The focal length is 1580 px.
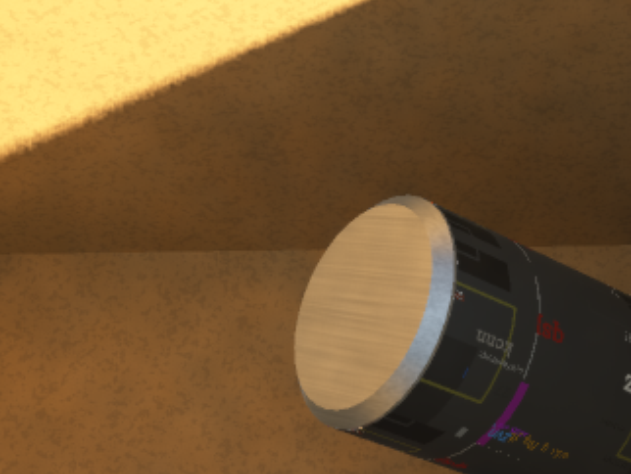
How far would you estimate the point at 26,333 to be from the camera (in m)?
0.559

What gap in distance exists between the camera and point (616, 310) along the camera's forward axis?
0.439 m

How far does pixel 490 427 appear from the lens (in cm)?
41.4

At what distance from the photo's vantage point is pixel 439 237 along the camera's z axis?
0.406 meters

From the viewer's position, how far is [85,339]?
55.7cm

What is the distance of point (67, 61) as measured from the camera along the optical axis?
0.479 meters

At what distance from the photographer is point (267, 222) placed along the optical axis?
558 mm

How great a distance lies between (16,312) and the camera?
1.847 ft
